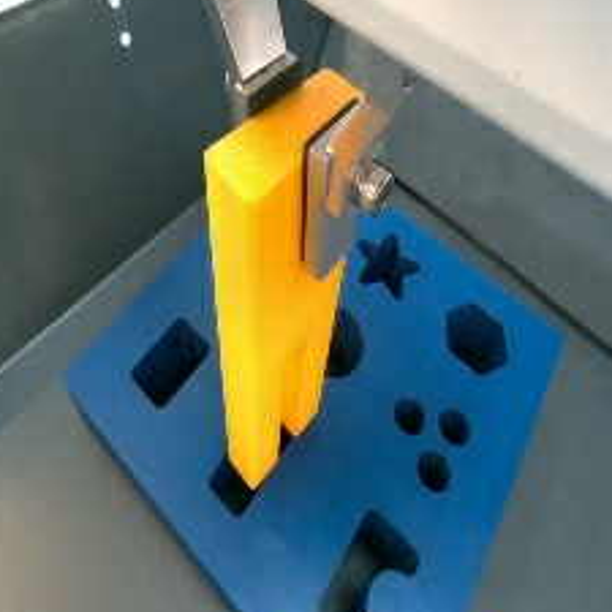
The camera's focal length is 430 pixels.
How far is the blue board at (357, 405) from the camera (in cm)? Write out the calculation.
True size ≈ 23.4 cm
Edge pixels: (203, 567), (483, 274)
Apparent size = √((483 - 203)² + (567 - 274)²) = 405 px
Distance = focal length × true size / apparent size = 430 × 23.4 / 405 = 24.8 cm
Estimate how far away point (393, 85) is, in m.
0.097
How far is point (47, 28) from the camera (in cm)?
26.1
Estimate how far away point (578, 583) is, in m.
0.259
